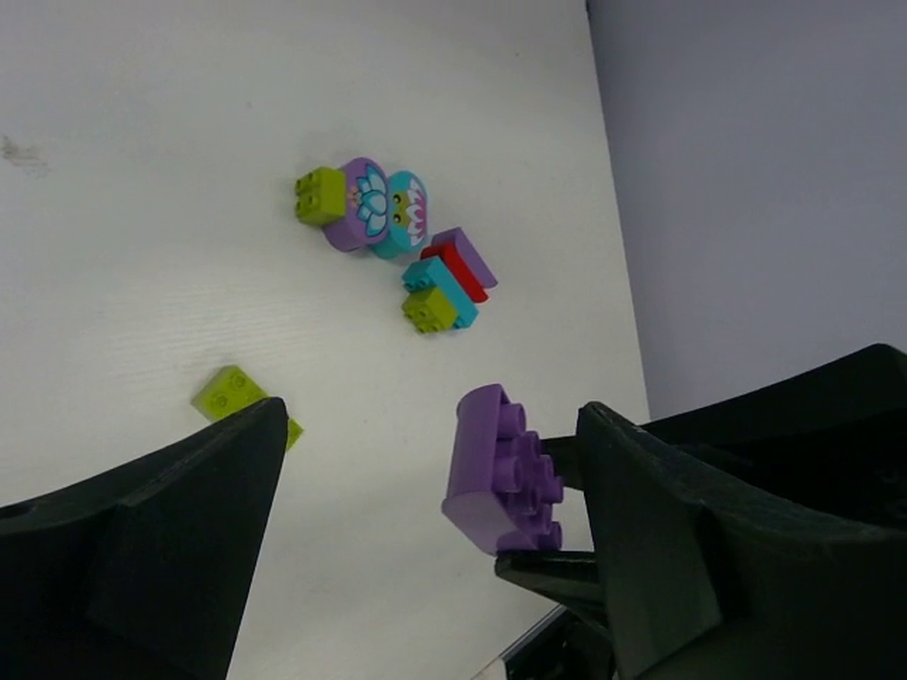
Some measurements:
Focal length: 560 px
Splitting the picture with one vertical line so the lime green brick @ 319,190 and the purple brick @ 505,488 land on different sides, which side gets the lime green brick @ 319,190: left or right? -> left
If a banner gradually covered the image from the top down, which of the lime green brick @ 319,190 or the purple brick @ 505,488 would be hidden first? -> the lime green brick
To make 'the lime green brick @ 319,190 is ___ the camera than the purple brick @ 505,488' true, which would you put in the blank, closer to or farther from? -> farther from
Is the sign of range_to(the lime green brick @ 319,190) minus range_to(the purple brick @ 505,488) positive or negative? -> positive
